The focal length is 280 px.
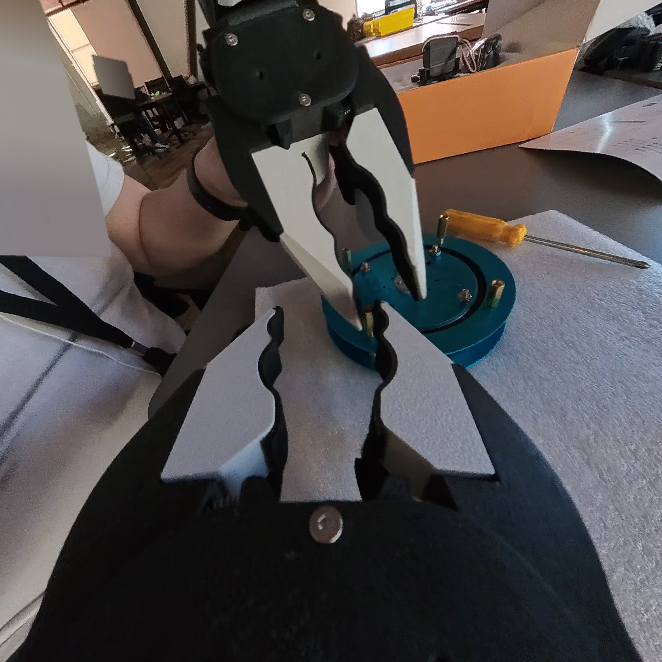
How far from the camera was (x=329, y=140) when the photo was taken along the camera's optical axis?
161 mm

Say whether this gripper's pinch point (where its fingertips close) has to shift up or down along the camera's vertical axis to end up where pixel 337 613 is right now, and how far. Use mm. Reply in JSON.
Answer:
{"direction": "down", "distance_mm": 54}

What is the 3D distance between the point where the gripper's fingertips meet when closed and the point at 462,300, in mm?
79

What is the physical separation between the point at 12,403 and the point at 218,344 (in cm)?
12.8

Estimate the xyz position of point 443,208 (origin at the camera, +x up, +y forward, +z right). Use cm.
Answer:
(13.2, 29.9, 12.1)

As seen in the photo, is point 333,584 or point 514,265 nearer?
point 333,584

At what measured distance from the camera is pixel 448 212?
0.814ft

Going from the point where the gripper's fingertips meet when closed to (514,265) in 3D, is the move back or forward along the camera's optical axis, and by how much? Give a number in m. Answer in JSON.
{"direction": "forward", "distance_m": 0.058}

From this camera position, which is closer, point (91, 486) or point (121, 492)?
point (121, 492)

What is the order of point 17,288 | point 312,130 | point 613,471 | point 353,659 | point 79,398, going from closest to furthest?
point 353,659, point 613,471, point 312,130, point 17,288, point 79,398

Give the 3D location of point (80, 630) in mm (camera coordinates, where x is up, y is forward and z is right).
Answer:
(-42, 39, -35)

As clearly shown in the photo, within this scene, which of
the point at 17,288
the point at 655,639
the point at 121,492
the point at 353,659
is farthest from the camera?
the point at 17,288

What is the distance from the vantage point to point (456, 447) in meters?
0.07

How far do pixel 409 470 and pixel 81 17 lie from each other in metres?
7.81

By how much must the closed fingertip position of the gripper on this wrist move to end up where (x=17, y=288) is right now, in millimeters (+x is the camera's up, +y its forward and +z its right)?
(15, 34, -210)

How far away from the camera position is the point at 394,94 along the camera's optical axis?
145 millimetres

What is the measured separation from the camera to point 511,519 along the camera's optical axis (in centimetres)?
5.4

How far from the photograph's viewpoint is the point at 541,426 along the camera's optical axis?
0.13m

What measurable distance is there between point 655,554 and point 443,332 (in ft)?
0.36

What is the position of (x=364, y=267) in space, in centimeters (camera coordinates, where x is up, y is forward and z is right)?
(4.6, 19.9, 2.4)

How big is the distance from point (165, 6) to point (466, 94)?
7.19 meters

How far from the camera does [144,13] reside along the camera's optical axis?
463.8 cm

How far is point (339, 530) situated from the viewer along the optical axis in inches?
1.98

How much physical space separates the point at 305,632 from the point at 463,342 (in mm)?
135

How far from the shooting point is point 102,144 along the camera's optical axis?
2.45 m

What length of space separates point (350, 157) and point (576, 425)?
171 millimetres

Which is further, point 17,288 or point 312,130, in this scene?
point 17,288
